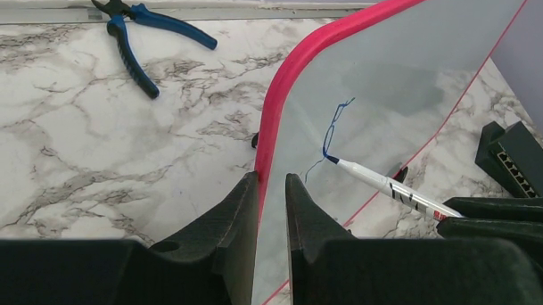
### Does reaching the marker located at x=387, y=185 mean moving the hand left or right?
Right, I think.

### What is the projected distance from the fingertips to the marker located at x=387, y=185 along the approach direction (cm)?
Approximately 2.4cm.

